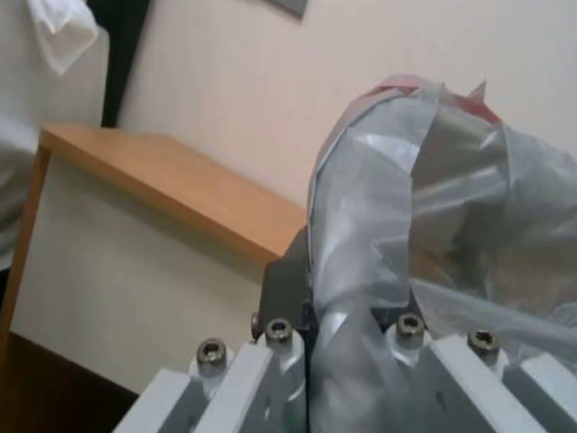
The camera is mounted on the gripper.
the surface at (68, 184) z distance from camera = 13.7 in
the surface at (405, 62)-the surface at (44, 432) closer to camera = the surface at (44, 432)
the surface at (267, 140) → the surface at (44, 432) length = 18.3 in
